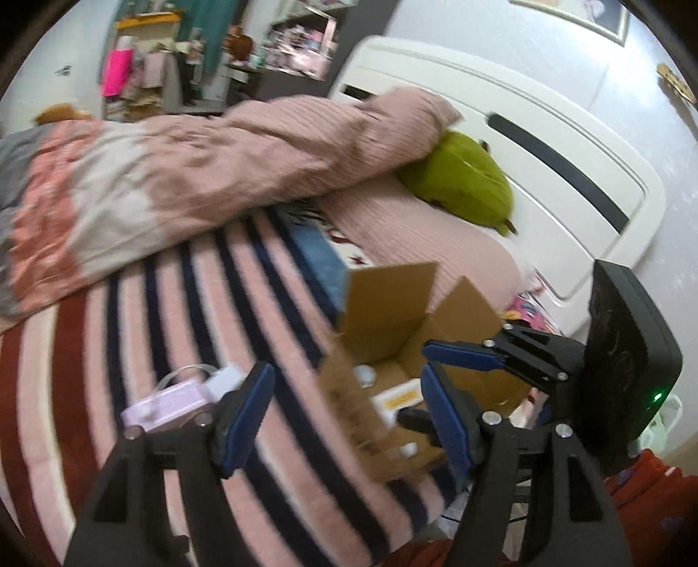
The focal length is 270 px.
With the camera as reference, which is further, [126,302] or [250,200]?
[250,200]

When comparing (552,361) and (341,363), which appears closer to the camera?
(552,361)

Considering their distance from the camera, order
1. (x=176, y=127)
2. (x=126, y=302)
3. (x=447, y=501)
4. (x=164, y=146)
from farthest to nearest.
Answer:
(x=176, y=127) > (x=164, y=146) > (x=126, y=302) > (x=447, y=501)

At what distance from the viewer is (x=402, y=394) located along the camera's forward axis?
33.3 centimetres

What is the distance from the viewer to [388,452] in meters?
0.209

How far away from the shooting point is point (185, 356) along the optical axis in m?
0.289

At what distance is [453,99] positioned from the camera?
0.686 m

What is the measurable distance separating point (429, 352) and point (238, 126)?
1.654 feet

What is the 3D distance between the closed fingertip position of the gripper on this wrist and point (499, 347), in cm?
12.0

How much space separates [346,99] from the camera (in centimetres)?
106.3

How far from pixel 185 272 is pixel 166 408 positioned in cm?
23.6

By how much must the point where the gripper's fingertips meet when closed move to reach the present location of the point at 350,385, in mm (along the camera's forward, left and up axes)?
(112, -3, -51)

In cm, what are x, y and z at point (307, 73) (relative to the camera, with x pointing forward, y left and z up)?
(103.6, 21.1, 116.0)

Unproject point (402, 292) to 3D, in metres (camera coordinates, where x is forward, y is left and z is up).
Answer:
(0.285, -0.060, 0.003)

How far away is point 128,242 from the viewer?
1.002ft

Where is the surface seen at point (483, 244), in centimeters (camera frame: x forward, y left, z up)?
(53.7, -30.3, 11.4)

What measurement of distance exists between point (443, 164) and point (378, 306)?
19.72 inches

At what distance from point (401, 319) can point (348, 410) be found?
0.395ft

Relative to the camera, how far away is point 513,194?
62.3cm

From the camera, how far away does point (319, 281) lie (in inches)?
18.12

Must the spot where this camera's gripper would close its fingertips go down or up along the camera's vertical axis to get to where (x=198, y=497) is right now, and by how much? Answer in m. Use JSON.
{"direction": "down", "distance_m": 0.016}

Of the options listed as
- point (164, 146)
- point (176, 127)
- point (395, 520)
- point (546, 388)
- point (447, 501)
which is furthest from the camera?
point (176, 127)

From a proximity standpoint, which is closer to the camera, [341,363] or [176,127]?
[341,363]

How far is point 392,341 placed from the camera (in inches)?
13.42

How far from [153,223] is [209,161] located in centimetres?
14.2

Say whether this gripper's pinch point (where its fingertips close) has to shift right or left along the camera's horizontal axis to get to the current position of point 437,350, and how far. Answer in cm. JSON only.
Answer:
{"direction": "right", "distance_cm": 6.8}

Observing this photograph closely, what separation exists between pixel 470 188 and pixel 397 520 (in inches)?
26.27
